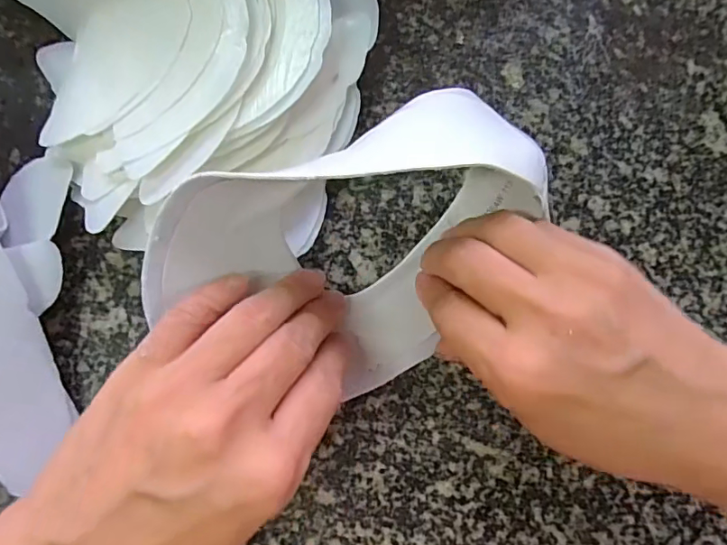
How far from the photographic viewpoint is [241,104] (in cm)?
20.3

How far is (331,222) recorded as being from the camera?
235 millimetres

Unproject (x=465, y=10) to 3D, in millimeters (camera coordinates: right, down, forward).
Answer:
(51, -131, 252)

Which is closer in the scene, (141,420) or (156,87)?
(141,420)

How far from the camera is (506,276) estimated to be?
16.8 cm

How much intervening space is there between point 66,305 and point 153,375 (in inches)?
3.93

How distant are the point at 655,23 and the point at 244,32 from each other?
205mm

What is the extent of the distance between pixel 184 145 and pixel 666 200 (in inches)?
8.69

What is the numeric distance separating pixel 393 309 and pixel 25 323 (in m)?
0.150

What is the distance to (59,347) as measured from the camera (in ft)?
0.720

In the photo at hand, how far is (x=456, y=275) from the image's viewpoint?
0.589 feet

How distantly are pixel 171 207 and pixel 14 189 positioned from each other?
0.326ft

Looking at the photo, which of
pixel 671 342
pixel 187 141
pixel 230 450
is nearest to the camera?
pixel 230 450

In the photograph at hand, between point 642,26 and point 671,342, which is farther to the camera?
point 642,26

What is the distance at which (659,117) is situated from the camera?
24.8cm

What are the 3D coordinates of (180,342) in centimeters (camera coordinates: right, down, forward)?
(-5.8, 2.2, 16.1)

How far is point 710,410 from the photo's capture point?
6.03 inches

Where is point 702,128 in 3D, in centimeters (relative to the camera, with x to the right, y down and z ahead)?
(16.7, -7.1, 24.8)

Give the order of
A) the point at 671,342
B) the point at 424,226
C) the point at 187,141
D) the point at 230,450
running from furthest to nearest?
the point at 424,226 > the point at 187,141 > the point at 671,342 > the point at 230,450

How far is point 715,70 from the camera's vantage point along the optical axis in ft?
0.829

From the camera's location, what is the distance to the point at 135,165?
0.652 ft

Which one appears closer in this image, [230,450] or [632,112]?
[230,450]
